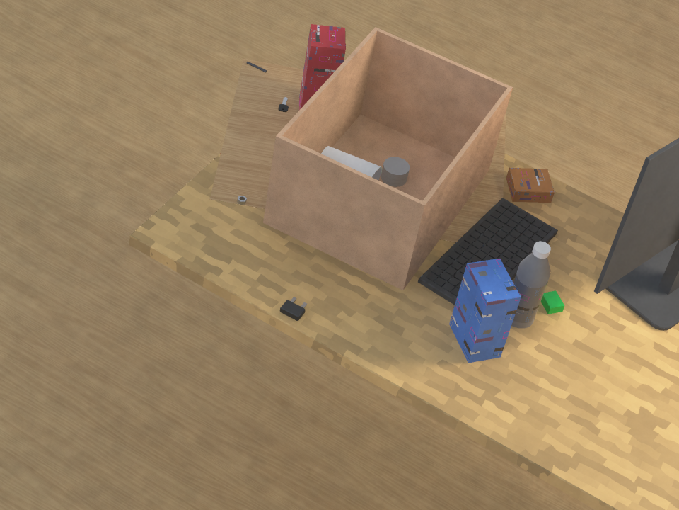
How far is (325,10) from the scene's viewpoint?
4432 millimetres

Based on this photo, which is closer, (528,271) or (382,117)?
(528,271)

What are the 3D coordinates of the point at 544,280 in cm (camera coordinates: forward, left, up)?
(264.2, -36.5, -4.5)

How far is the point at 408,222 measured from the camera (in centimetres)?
263.9

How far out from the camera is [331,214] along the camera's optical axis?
2.719 metres

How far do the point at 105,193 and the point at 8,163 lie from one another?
26.4cm

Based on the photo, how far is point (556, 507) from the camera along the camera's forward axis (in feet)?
10.801

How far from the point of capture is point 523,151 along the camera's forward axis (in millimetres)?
4114

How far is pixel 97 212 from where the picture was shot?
3722 mm

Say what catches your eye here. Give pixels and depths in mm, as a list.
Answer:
- cylinder (395, 171): 2922 mm
- bottle (531, 284): 2644 mm

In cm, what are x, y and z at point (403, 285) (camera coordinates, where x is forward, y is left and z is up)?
(274.2, -11.8, -5.5)

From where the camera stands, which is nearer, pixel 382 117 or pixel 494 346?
pixel 494 346

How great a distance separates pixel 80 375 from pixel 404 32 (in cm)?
160.7

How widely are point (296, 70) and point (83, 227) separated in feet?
2.699

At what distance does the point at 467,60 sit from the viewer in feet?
14.313

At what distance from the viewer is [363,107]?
3.061 m

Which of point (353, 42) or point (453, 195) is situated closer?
point (453, 195)

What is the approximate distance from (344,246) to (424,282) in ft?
0.533
